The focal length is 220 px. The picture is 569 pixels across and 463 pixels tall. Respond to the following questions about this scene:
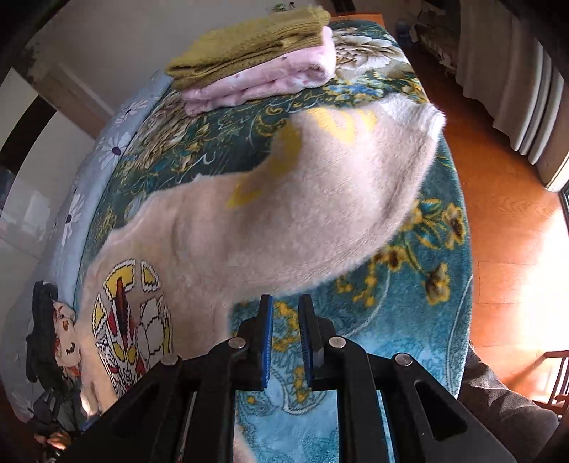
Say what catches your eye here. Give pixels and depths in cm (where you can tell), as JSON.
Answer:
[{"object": "folded olive knit", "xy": [256, 46]}, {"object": "teal flowered blanket", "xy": [409, 285], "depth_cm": 14.2}, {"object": "fluffy beige sweater", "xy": [249, 221], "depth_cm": 16.7}]

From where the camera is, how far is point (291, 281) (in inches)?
6.28

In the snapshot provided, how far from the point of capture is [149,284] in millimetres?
213

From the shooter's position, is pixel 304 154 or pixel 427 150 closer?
pixel 304 154

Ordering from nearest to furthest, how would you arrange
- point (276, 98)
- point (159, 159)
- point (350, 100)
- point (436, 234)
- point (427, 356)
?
point (427, 356) < point (436, 234) < point (350, 100) < point (276, 98) < point (159, 159)

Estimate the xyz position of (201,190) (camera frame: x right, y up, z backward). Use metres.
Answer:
(-0.090, 0.059, -0.222)

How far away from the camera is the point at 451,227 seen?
0.142m

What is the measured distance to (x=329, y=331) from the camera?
8.7 cm

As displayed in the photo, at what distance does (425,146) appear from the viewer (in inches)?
6.28

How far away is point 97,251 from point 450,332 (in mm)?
606

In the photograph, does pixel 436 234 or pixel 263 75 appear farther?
pixel 263 75

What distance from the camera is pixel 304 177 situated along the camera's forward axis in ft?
0.446

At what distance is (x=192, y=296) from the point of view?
183mm

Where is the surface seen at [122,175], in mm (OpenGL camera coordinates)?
(-425, 182, -436)

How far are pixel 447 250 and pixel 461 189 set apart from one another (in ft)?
0.235

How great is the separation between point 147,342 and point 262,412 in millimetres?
143

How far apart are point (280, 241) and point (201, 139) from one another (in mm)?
264

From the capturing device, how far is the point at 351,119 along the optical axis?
0.145 metres
